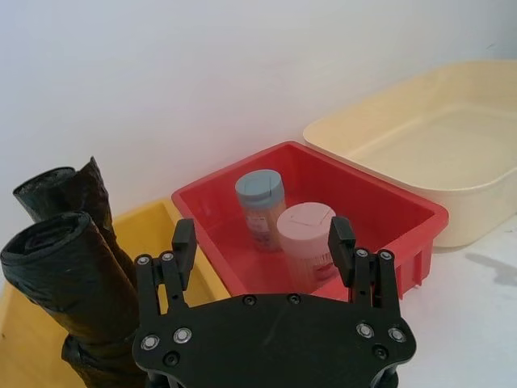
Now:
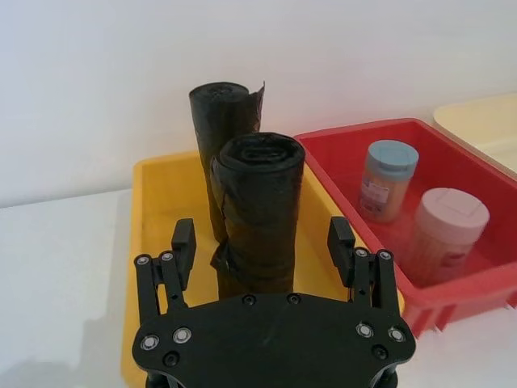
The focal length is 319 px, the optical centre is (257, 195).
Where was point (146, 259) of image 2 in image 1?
on the gripper
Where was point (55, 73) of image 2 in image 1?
out of view
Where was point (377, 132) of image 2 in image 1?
[259, 163]
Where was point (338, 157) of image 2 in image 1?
[230, 196]
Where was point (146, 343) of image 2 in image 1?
on the gripper
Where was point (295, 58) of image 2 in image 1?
[158, 117]
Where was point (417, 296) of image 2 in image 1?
hidden
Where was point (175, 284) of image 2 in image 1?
on the gripper
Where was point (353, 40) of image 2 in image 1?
[209, 88]
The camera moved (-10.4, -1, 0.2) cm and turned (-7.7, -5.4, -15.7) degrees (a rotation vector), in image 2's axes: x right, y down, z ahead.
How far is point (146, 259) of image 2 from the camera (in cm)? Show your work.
Match in image 1: it moves with the camera, so can't triangulate
Depth by eye ≈ 15.0 cm
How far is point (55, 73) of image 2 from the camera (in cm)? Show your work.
Match in image 1: out of view, so can't triangulate
Depth by eye ≈ 36.4 cm
